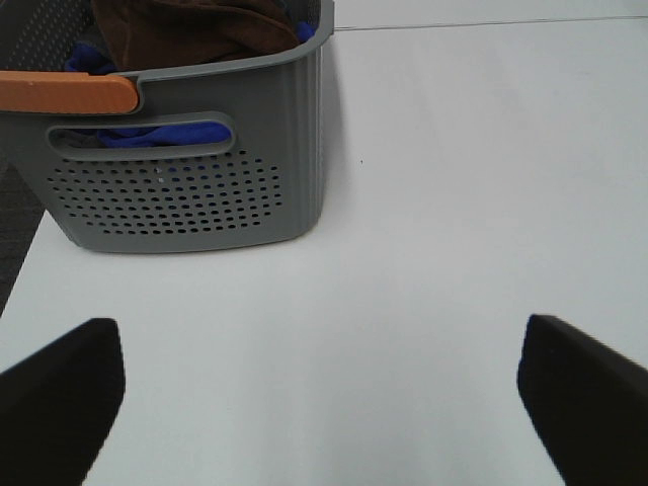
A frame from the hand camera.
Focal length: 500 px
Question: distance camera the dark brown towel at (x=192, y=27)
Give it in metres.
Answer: 0.486 m

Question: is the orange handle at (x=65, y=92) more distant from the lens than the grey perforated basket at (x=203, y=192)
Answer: No

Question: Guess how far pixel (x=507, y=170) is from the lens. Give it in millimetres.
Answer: 509 mm

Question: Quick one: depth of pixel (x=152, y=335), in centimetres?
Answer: 40.3 cm

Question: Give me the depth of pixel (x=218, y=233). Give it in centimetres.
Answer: 42.9 cm

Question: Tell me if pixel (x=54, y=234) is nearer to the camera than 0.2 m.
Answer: No

